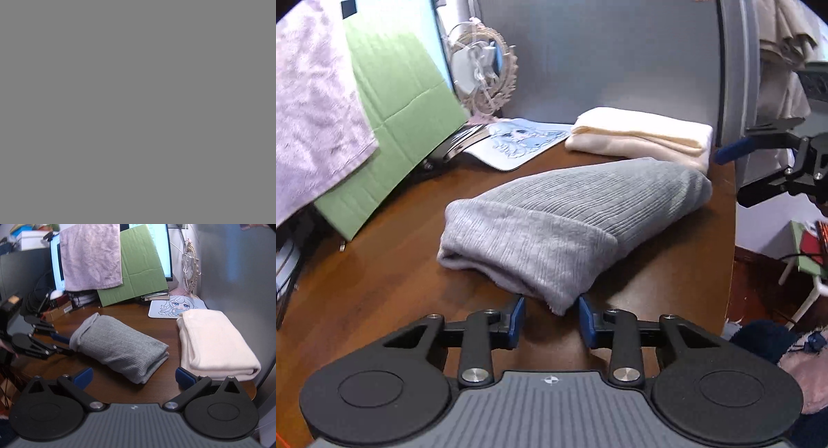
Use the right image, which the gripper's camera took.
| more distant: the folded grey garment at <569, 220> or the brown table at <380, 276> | the brown table |
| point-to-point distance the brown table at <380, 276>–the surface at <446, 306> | 11 cm |
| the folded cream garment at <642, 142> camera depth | 30 cm |
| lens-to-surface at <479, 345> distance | 7 cm |
